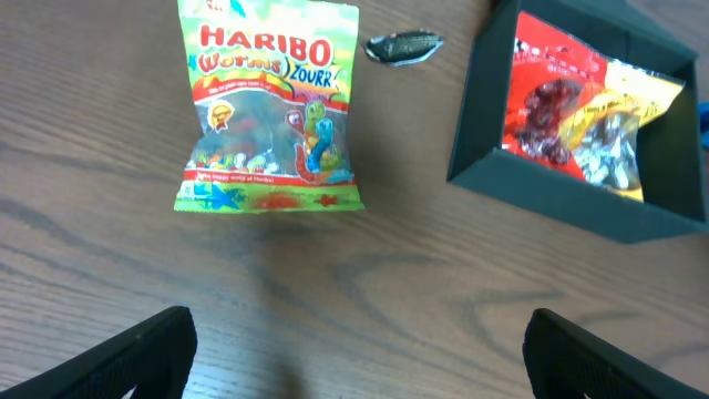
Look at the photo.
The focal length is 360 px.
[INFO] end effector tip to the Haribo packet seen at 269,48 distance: 10.1 inches
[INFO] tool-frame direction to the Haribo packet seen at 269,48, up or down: up
